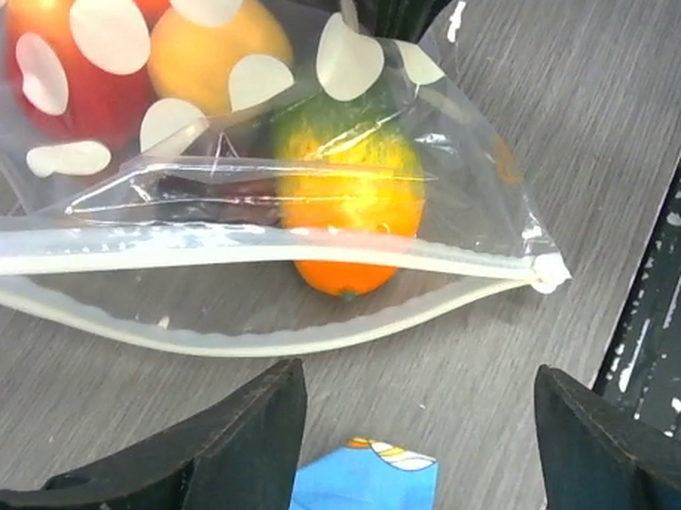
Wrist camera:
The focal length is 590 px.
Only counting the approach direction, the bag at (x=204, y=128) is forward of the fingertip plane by 11 centimetres.
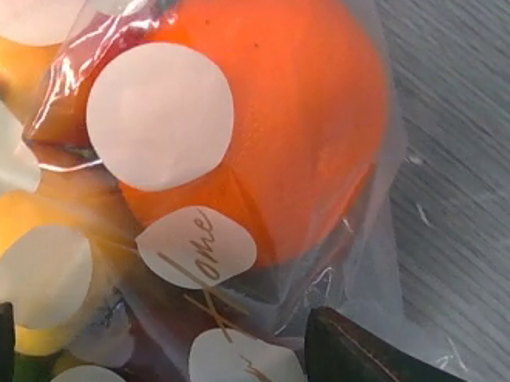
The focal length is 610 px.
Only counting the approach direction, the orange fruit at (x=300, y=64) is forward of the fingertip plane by 3 centimetres.
